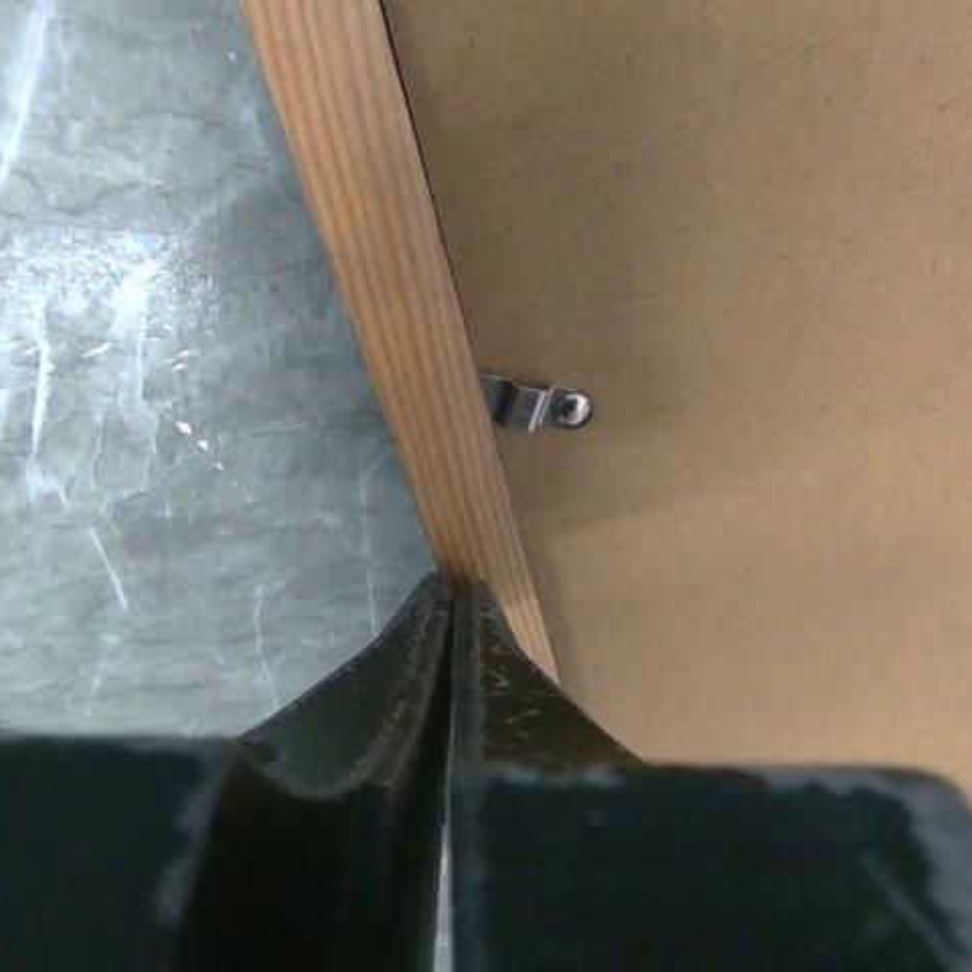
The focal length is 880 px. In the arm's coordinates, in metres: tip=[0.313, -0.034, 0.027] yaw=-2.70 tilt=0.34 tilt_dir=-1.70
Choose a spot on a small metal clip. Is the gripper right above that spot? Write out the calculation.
Small metal clip: pixel (551, 406)
Spot straight below the gripper: (441, 521)
Offset right in the picture ≈ 0.019 m
Offset up in the picture ≈ 0.028 m
Picture right, in the arm's axes = (cos(yaw), sin(yaw)) = (cos(-2.70), sin(-2.70)) = (-0.904, -0.427)
Picture up, in the arm's axes = (-sin(yaw), cos(yaw)) = (0.427, -0.904)
Move = offset right × picture right + offset up × picture up = 0.019 × (-0.904, -0.427) + 0.028 × (0.427, -0.904) = (-0.005, -0.033) m
New position = tip + move = (0.313, -0.034) + (-0.005, -0.033) = (0.308, -0.067) m
Distance to move = √((-0.005)² + (-0.033)²) = 0.033 m
Lined up (within 0.02 m)? 0.033 ≥ 0.02, so no
